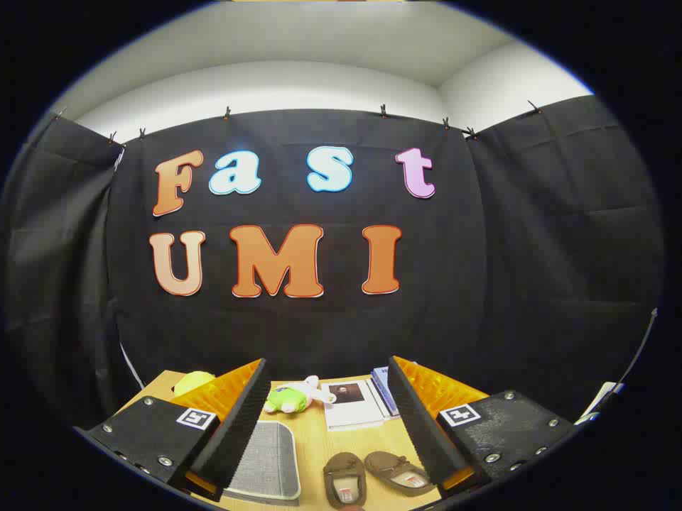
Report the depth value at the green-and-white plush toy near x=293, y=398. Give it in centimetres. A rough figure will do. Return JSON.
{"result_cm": 52}
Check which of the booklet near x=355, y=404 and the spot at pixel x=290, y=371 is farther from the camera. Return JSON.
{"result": "spot at pixel x=290, y=371"}
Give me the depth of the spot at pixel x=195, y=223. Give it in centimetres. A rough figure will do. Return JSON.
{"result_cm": 82}
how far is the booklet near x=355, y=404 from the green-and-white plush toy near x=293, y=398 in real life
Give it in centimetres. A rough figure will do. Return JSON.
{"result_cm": 19}
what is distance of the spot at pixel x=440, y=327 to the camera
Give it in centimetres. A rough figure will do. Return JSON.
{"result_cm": 95}
